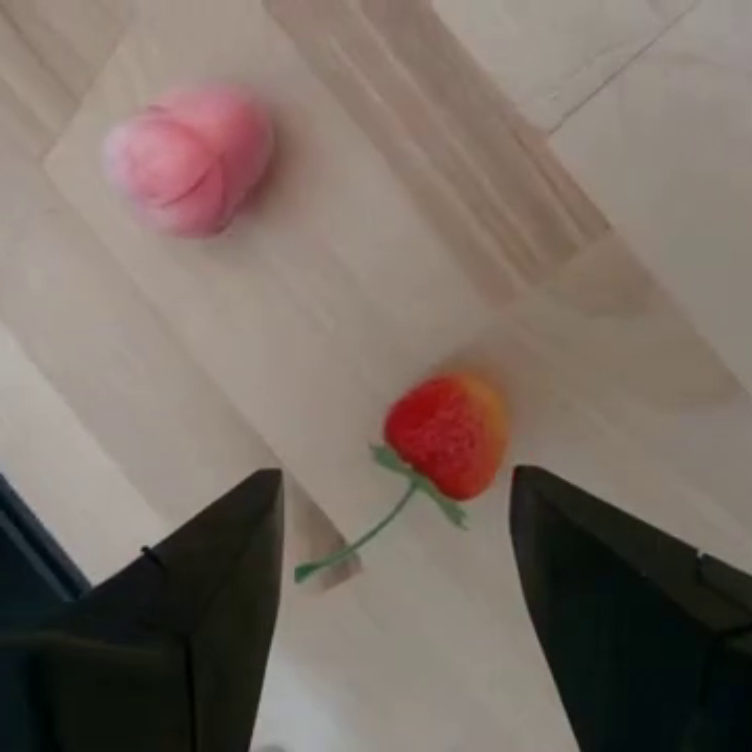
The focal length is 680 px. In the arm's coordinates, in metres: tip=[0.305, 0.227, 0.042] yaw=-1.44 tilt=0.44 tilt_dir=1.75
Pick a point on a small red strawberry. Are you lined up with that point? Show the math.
Small red strawberry: pixel (448, 435)
Where the gripper would land: (450, 420)
Gap right in the image ≈ 0.000 m
Gap up in the image ≈ -0.003 m
Image right, in the arm's axes = (cos(yaw), sin(yaw)) = (cos(-1.44), sin(-1.44)) = (0.130, -0.991)
Image up, in the arm's axes = (-sin(yaw), cos(yaw)) = (0.991, 0.130)
Move = gap right × image right + gap up × image up = 0.000 × (0.130, -0.991) + (-0.003) × (0.991, 0.130) = (-0.003, 0.000) m
Target = tip + move = (0.305, 0.227) + (-0.003, 0.000) = (0.302, 0.227) m
Length of the move = √((-0.003)² + 0.000²) = 0.003 m
Lined up (within 0.02 m)? 0.003 < 0.02, so yes
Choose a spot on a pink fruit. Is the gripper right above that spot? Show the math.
Pink fruit: pixel (189, 161)
Where the gripper would land: (450, 420)
Gap right in the image ≈ -0.051 m
Gap up in the image ≈ 0.049 m
Image right, in the arm's axes = (cos(yaw), sin(yaw)) = (cos(-1.44), sin(-1.44)) = (0.130, -0.991)
Image up, in the arm's axes = (-sin(yaw), cos(yaw)) = (0.991, 0.130)
Move = gap right × image right + gap up × image up = -0.051 × (0.130, -0.991) + 0.049 × (0.991, 0.130) = (0.042, 0.057) m
Target = tip + move = (0.305, 0.227) + (0.042, 0.057) = (0.347, 0.284) m
Length of the move = √(0.042² + 0.057²) = 0.071 m
Lined up (within 0.02 m)? 0.071 ≥ 0.02, so no
